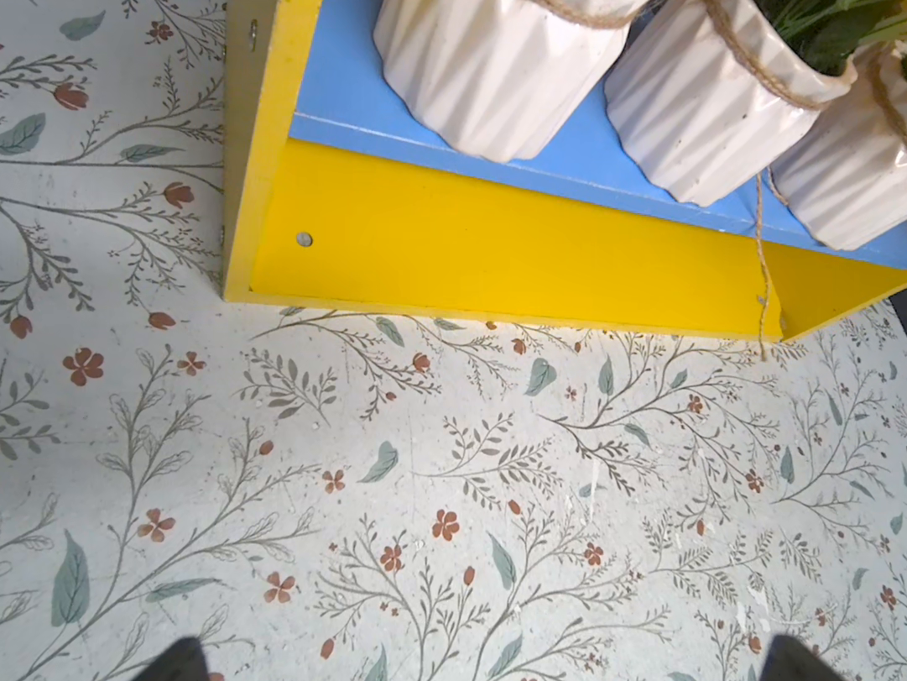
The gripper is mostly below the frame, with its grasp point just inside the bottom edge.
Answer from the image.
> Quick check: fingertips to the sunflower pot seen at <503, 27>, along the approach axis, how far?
~160 mm.
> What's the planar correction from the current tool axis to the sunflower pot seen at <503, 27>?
Right by 7 mm / up by 91 mm.
